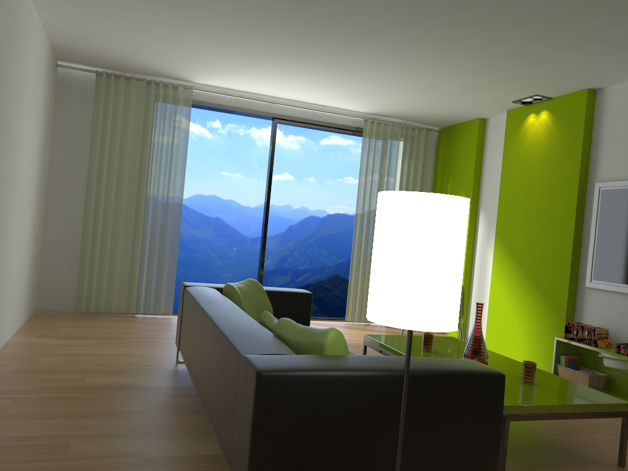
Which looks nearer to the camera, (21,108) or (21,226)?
(21,108)

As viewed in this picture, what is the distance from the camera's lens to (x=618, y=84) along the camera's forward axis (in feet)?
15.6

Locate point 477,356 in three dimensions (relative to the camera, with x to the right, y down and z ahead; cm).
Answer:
(104, 76, 345)

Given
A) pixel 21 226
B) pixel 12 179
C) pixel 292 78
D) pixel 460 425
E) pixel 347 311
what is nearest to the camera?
pixel 460 425

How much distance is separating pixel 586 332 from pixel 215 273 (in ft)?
30.3

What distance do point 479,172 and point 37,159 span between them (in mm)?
4747

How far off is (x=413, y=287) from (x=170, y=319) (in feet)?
15.8

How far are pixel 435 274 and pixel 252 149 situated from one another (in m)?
11.5

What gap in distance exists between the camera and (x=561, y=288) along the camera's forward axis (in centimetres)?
503

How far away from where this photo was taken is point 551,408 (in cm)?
274

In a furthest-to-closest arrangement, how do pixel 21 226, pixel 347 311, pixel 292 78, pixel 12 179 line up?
1. pixel 347 311
2. pixel 292 78
3. pixel 21 226
4. pixel 12 179

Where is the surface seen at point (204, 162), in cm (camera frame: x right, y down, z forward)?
(-250, -166, 1240)

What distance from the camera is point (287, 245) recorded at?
42.4ft

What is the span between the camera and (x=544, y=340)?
204 inches

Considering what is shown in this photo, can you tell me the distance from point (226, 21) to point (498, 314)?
157 inches

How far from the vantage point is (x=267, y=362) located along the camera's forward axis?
75.1 inches

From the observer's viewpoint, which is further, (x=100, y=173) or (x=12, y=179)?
(x=100, y=173)

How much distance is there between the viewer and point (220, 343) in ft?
8.08

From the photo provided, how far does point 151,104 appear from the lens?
5.94m

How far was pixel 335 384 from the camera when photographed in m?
1.88

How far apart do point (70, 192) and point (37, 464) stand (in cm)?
405

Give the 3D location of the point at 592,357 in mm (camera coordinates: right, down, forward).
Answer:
(2415, 1062, 4723)
